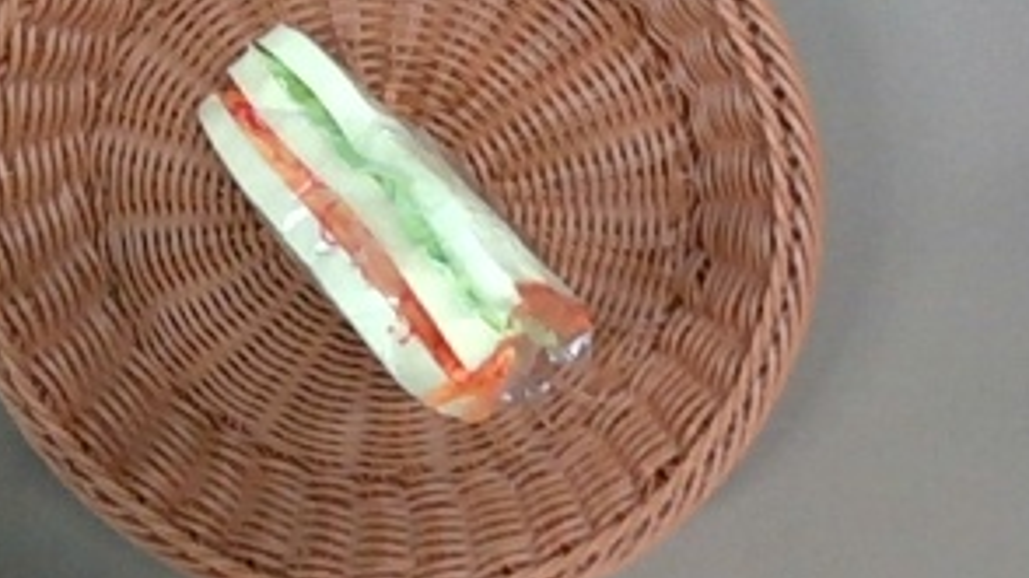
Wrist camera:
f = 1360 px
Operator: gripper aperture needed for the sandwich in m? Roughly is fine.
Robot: ~0.05 m
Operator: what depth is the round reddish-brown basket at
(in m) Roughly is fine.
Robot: ~0.50 m
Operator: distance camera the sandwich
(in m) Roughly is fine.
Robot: ~0.41 m
